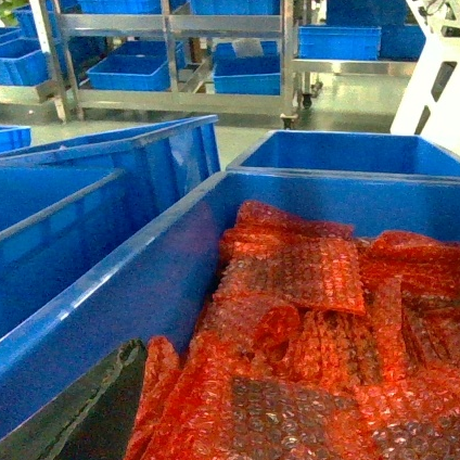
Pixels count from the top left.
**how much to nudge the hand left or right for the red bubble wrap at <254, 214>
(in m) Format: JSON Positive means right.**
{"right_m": -0.045}

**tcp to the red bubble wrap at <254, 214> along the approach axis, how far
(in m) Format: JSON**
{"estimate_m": 0.404}

